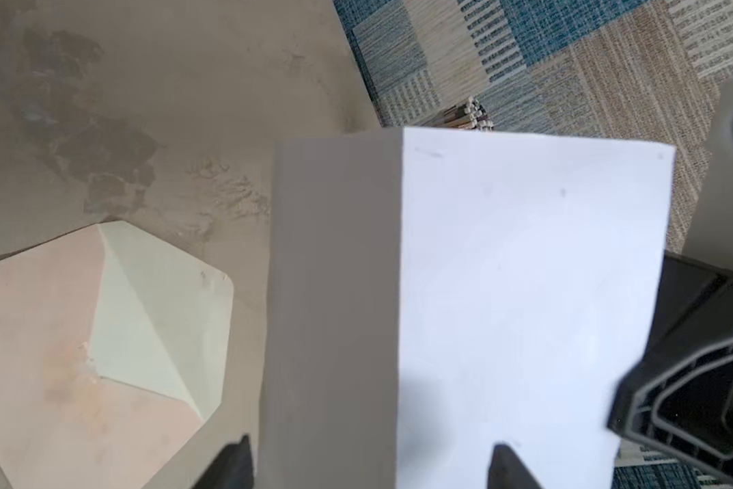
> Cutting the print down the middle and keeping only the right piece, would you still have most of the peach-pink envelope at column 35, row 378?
No.
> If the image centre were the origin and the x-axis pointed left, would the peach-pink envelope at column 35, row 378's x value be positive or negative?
Positive.
